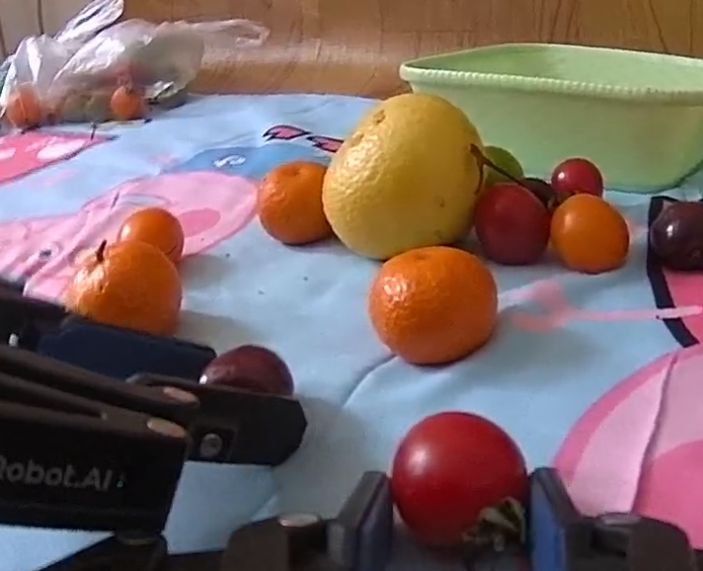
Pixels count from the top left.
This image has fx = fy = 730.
* **3D distance between point 245,426 and point 571,370:** 4 in
* **depth of point 542,25:** 21 in
* **front-most of point 245,426, point 442,530:** Point 442,530
* **camera-nearest of point 540,508 and point 384,234:** Point 540,508
* **point 571,370 distance from viewpoint:** 8 in
